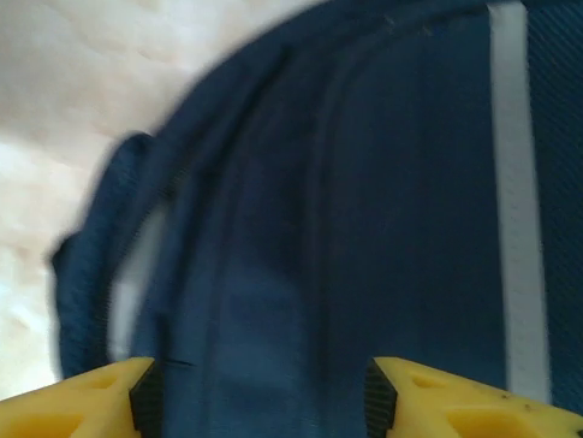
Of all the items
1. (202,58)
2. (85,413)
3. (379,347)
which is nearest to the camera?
(85,413)

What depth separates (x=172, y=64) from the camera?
0.762 ft

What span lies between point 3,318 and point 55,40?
146mm

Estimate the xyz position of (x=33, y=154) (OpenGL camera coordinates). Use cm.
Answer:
(-13.3, 3.3, -23.4)

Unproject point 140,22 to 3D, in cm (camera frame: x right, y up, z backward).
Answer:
(-7.7, 10.0, -23.2)

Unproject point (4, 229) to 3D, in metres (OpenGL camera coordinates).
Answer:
(-0.148, -0.005, -0.234)

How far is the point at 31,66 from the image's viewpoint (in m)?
0.233

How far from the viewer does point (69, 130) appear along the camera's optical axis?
0.765 feet

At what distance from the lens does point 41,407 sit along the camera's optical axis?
70mm

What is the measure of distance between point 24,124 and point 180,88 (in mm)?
84

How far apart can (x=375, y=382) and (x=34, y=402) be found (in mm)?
58

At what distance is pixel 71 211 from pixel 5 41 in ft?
0.316

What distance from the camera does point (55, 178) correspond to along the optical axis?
0.234 metres

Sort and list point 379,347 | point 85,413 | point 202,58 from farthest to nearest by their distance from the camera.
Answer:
point 202,58 > point 379,347 > point 85,413

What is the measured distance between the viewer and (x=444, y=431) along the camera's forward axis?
0.217ft

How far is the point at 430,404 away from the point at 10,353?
23.5cm

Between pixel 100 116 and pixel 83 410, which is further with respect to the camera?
pixel 100 116

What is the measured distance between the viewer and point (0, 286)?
9.24 inches

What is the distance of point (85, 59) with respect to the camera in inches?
9.16

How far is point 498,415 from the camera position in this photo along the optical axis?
73 mm

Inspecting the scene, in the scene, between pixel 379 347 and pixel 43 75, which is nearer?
pixel 379 347

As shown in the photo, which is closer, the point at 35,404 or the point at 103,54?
the point at 35,404
